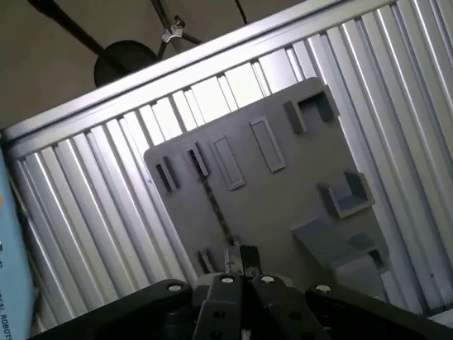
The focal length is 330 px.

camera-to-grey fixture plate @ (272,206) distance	35.7 cm
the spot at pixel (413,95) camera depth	35.8 cm
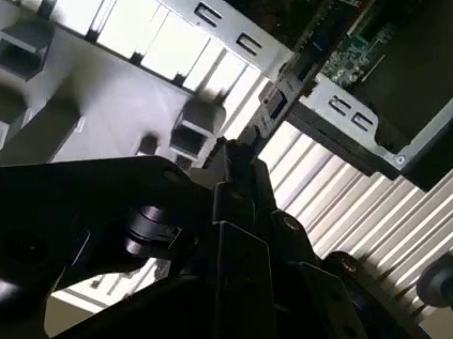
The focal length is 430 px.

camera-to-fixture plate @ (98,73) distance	36.2 cm
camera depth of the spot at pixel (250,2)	20.9 cm
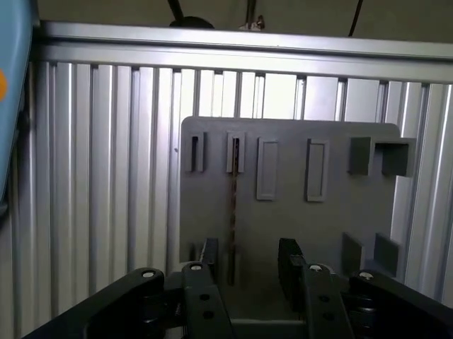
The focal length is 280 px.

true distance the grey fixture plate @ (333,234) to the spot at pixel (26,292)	31.9 cm
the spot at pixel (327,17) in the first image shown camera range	35.1 cm
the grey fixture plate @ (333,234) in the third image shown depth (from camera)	27.1 cm
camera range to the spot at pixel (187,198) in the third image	26.8 cm
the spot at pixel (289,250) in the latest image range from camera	13.7 cm
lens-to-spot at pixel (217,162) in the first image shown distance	34.3 cm
